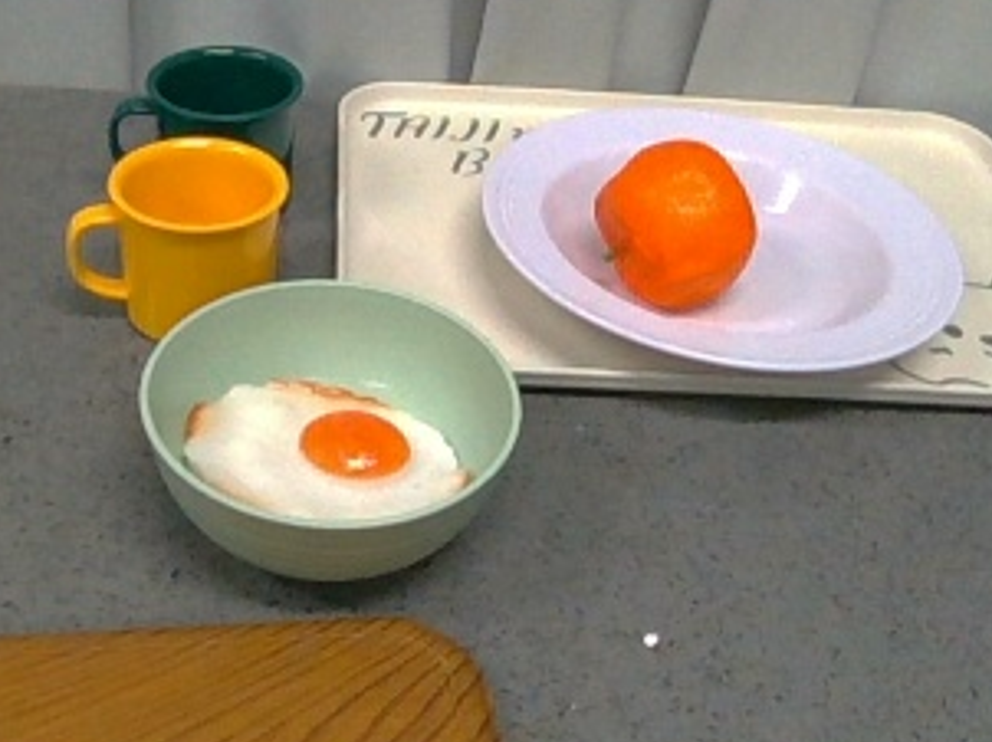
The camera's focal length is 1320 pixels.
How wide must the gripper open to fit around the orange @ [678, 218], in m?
About 0.066 m, judging by the image.
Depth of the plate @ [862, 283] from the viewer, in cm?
Around 62.9 cm.
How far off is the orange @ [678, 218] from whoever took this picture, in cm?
Close to 57.2 cm.
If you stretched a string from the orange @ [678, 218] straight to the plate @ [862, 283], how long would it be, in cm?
I'd say 12.2 cm.
